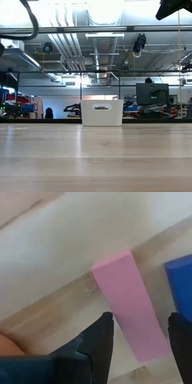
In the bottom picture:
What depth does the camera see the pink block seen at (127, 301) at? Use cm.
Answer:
10.5 cm
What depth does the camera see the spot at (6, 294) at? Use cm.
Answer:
12.5 cm
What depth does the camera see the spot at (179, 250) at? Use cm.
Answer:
9.8 cm
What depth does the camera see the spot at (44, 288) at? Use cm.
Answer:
12.0 cm
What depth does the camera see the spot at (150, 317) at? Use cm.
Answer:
10.7 cm
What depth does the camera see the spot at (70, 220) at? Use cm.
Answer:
10.1 cm
